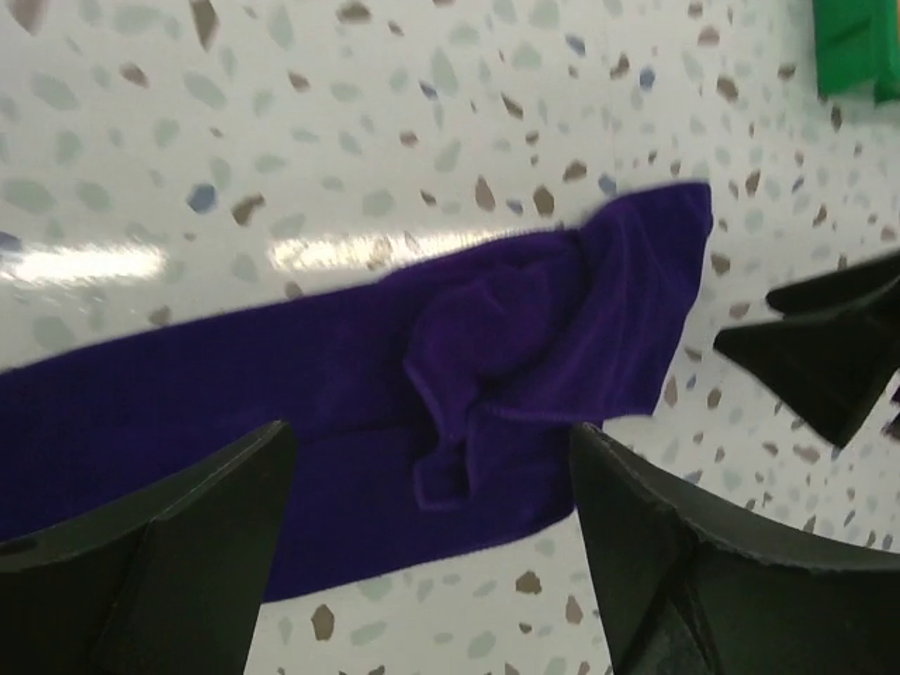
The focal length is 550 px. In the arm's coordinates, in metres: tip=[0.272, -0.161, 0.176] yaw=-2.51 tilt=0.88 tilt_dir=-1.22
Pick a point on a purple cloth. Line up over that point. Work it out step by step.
Purple cloth: pixel (432, 386)
Going straight down, the gripper lands at: (345, 384)
Gap right in the picture: about 0.038 m
Gap up in the picture: about 0.002 m
Picture right, in the arm's axes = (cos(yaw), sin(yaw)) = (cos(-2.51), sin(-2.51)) = (-0.807, -0.590)
Picture up, in the arm's axes = (-sin(yaw), cos(yaw)) = (0.590, -0.807)
Move = gap right * picture right + gap up * picture up = 0.038 * (-0.807, -0.590) + 0.002 * (0.590, -0.807) = (-0.029, -0.024) m
New position = tip + move = (0.272, -0.161) + (-0.029, -0.024) = (0.243, -0.185) m
Distance to move = sqrt((-0.029)^2 + (-0.024)^2) = 0.038 m
Lined up to begin with (within 0.02 m)? 0.038 >= 0.02, so no
